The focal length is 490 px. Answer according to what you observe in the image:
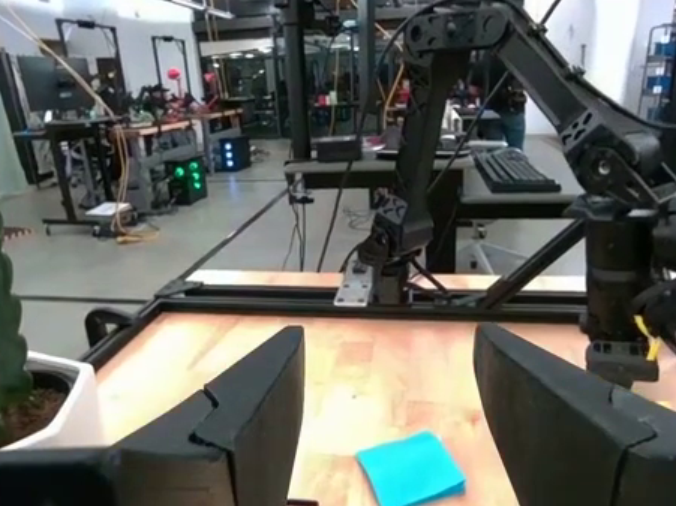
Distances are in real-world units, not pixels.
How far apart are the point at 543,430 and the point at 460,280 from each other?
77.5 centimetres

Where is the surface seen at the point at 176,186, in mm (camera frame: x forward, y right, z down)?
(5195, -1728, -713)

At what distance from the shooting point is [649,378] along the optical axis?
1.354ft

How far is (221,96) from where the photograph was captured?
586.6cm

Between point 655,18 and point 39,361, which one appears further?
point 655,18

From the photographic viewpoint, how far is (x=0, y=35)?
498.7 cm

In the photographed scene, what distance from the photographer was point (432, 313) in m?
0.707

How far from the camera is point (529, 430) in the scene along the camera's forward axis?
8.0cm

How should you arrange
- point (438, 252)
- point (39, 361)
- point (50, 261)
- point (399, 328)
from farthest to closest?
point (50, 261) > point (438, 252) > point (399, 328) > point (39, 361)

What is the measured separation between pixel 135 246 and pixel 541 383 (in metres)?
4.232

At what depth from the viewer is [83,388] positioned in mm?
345

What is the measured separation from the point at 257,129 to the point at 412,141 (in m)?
5.838

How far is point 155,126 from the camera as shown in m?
5.013

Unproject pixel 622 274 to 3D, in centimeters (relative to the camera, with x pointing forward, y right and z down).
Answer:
(45.0, 26.7, 2.0)

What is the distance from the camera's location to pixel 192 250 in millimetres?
3812

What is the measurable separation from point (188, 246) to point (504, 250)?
2406 mm

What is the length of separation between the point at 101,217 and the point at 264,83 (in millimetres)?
2648

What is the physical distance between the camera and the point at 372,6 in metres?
1.105

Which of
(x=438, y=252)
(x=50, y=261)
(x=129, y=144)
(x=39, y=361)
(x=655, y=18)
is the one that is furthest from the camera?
(x=655, y=18)

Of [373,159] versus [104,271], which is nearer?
[373,159]

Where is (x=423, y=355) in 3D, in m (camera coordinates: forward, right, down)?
(0.623, 0.110, 0.132)

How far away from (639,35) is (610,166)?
241.14 inches

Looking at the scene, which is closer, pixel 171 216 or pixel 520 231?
pixel 520 231
